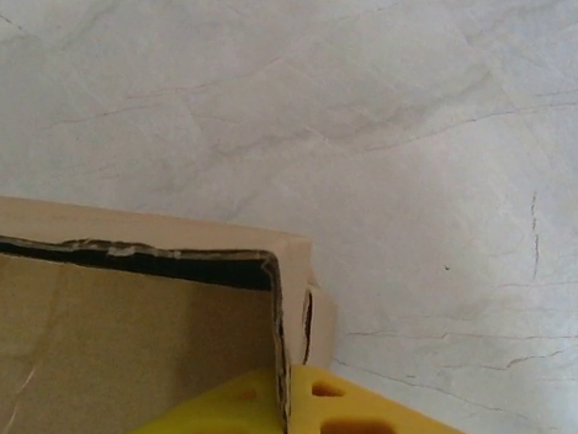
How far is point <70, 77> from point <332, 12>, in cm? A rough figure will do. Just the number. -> 16
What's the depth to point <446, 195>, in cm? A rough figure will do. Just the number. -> 26
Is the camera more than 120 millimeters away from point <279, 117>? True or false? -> true
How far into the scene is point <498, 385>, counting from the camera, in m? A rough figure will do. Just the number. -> 0.25
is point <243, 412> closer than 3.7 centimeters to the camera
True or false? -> false
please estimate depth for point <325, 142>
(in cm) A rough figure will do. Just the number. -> 26
